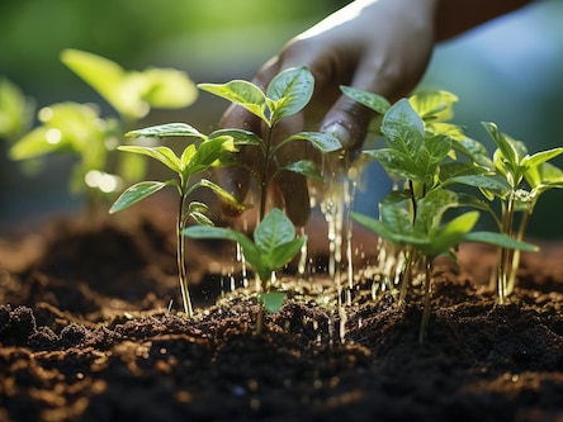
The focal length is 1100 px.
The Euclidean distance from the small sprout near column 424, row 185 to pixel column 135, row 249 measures 31.4 cm.
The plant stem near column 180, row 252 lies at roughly 57.2 cm from the camera.
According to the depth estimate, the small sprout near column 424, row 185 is 57.3 cm from the camera.
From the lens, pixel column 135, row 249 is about 81.8 cm away.
